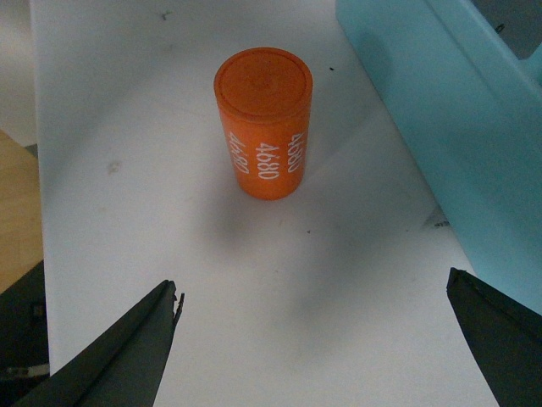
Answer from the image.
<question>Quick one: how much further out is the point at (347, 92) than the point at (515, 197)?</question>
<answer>4.3 in.</answer>
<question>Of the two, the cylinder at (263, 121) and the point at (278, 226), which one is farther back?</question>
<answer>The point at (278, 226).</answer>
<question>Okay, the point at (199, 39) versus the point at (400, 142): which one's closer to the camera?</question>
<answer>The point at (400, 142).</answer>
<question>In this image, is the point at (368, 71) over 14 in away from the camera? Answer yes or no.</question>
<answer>No.</answer>
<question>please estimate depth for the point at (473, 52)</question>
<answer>5.7 in.</answer>
